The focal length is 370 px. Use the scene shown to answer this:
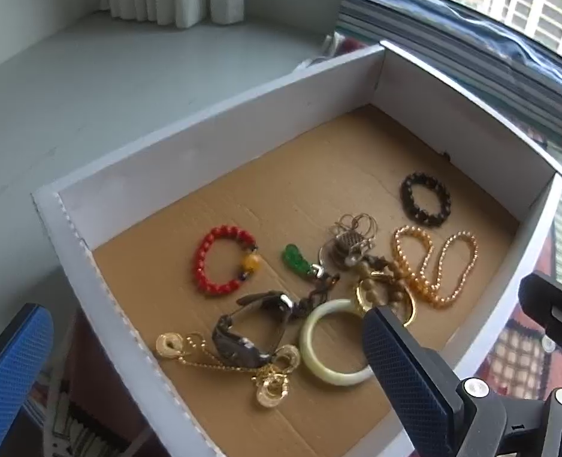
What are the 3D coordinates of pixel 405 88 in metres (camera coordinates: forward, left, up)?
(0.479, -0.183, 0.190)

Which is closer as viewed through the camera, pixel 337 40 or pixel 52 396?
pixel 52 396

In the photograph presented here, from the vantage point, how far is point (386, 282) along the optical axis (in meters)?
0.351

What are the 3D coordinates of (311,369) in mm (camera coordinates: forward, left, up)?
(288, -29, -114)

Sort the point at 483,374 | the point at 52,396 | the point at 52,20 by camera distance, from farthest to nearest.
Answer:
1. the point at 52,20
2. the point at 483,374
3. the point at 52,396

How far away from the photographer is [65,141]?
436 mm

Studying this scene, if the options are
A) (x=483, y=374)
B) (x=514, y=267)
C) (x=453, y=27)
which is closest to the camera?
(x=514, y=267)

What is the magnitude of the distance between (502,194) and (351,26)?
1.384 ft

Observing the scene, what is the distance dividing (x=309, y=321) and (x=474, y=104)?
33.8 centimetres

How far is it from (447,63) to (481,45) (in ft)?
0.261

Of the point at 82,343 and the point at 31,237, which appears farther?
the point at 31,237

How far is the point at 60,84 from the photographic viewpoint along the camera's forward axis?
0.523 metres

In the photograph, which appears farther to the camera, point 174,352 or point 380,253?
point 380,253

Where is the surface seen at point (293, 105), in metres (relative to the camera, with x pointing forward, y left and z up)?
(0.409, -0.017, 0.140)

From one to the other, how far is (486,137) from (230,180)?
334 mm

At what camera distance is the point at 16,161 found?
1.325 feet

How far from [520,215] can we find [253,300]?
0.379m

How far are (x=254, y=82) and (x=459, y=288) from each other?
0.427m

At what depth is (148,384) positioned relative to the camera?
0.181 m

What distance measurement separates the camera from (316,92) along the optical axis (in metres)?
0.424

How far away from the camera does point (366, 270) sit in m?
0.334

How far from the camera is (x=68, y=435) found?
22.6 centimetres

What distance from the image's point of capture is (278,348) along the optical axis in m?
0.298
